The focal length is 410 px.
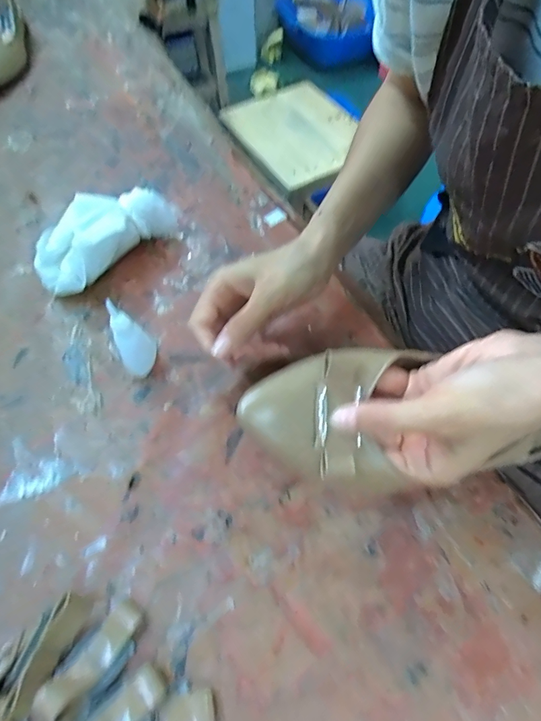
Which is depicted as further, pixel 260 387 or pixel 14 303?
pixel 14 303

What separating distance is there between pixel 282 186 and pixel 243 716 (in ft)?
2.550

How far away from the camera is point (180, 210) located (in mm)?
459

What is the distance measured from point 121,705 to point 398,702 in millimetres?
159

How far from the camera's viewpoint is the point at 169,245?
17.09 inches

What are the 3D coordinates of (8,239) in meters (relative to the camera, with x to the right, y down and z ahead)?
(-0.296, -0.136, 0.458)

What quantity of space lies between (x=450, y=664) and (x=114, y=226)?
1.391ft

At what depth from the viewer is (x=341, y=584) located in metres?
0.268

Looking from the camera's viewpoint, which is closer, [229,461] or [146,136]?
[229,461]

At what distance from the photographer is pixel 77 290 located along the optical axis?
384mm

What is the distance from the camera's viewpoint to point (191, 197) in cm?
47.4

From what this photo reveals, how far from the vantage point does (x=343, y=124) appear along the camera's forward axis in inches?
34.49

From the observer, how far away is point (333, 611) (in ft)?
0.856

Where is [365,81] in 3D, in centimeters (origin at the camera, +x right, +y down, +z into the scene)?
(41.3, -121.8, 177.0)

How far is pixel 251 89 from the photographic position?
5.932 feet

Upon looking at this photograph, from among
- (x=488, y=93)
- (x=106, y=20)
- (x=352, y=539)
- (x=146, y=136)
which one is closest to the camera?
(x=488, y=93)

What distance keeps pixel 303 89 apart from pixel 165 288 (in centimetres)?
80.7

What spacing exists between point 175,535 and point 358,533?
0.129 m

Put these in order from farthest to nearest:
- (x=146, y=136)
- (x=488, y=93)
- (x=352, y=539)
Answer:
(x=146, y=136) > (x=352, y=539) > (x=488, y=93)

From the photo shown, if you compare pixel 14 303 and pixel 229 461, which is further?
pixel 14 303

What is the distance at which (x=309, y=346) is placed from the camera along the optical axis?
0.364 metres

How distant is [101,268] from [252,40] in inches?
76.21

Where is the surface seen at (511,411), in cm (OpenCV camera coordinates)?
(11.6, 2.5, 19.5)
